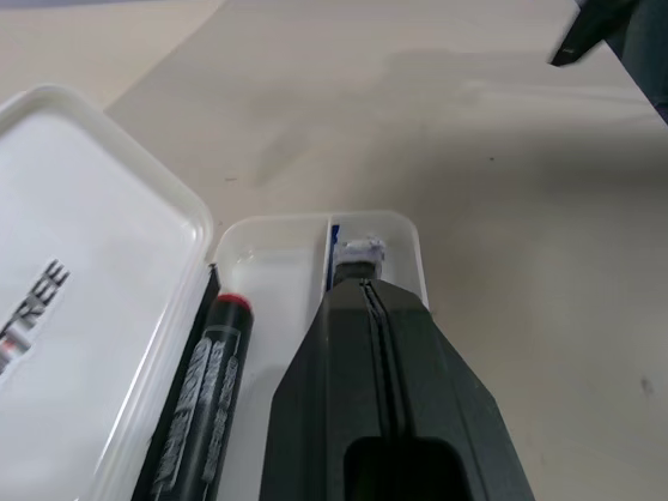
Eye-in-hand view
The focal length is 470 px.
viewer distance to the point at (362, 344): 0.07 meters
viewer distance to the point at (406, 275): 0.20 meters
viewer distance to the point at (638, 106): 0.30 meters
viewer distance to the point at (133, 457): 0.13 meters
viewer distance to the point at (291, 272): 0.21 meters
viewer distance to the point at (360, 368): 0.07 meters
